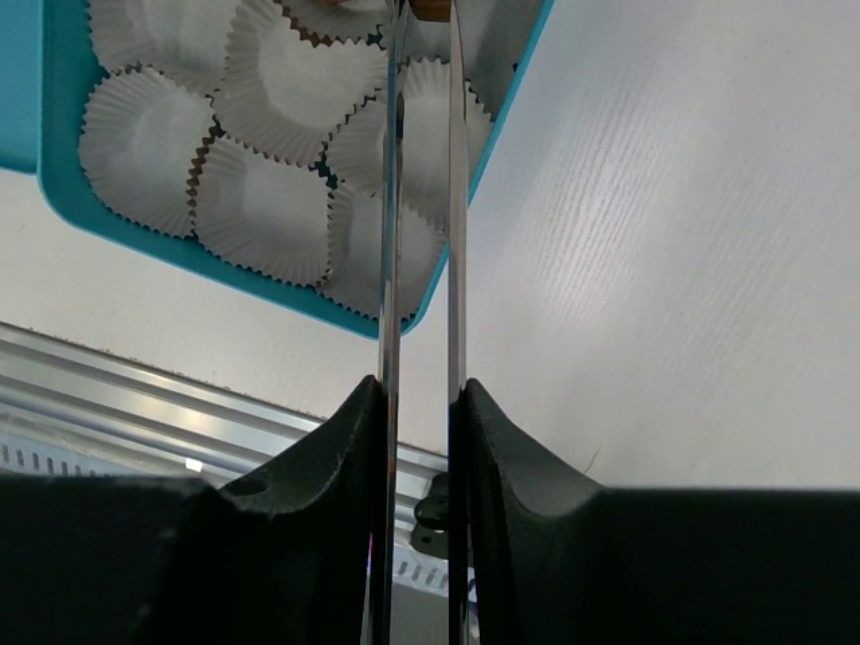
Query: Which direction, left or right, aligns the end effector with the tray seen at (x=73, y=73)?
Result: Left
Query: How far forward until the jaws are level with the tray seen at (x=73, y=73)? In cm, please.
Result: 14.9 centimeters
